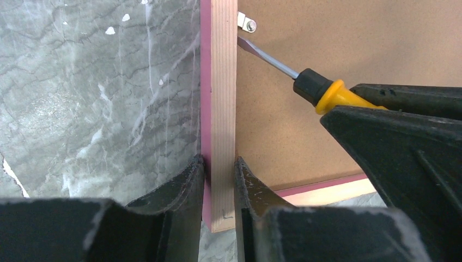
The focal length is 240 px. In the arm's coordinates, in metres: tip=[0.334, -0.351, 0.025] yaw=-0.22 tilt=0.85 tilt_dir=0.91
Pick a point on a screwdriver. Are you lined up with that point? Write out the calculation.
Screwdriver: pixel (324, 92)
Spot straight below the gripper: (220, 160)
Error right in the image: about 0.030 m
Error up in the image: about 0.041 m
Image right, in the arm's axes = (cos(yaw), sin(yaw)) = (cos(-0.22), sin(-0.22)) = (0.976, -0.218)
Image up, in the arm's axes = (-sin(yaw), cos(yaw)) = (0.218, 0.976)
Move = error right * image right + error up * image up = 0.030 * (0.976, -0.218) + 0.041 * (0.218, 0.976) = (0.038, 0.033) m
Goal = tip + move = (0.334, -0.351) + (0.038, 0.033) = (0.372, -0.318) m
Length of the move = sqrt(0.038^2 + 0.033^2) = 0.050 m
Lined up (within 0.02 m)? 0.050 >= 0.02, so no
